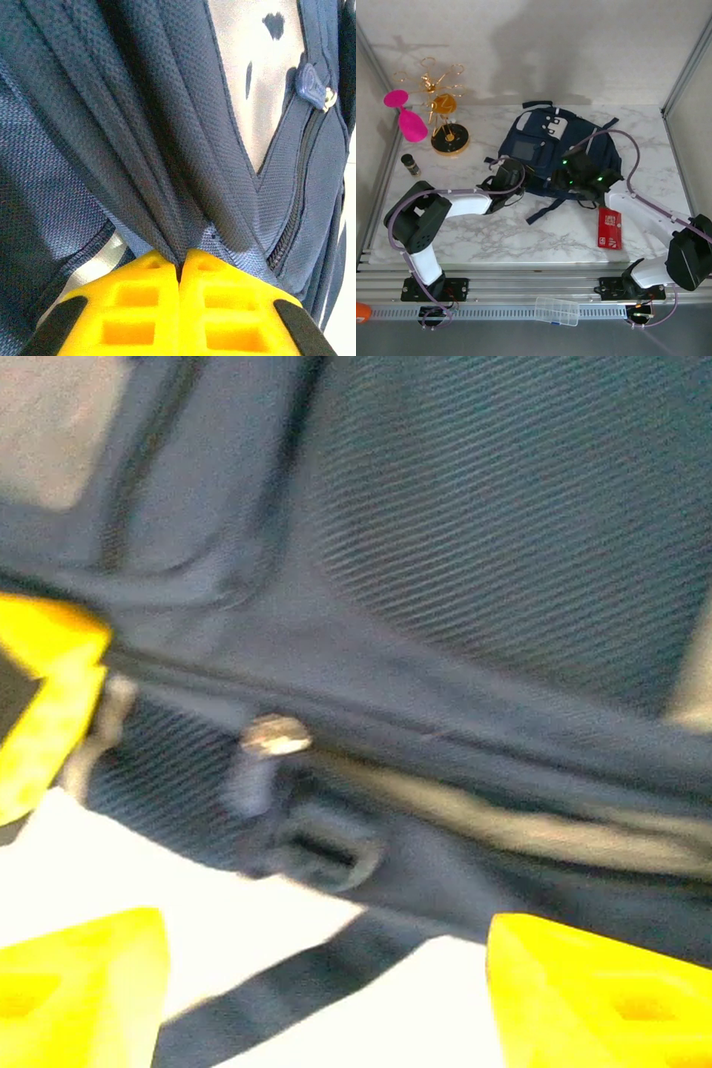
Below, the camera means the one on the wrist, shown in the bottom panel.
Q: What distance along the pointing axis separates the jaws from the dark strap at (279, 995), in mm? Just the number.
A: 90
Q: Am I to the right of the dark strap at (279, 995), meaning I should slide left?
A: Yes.
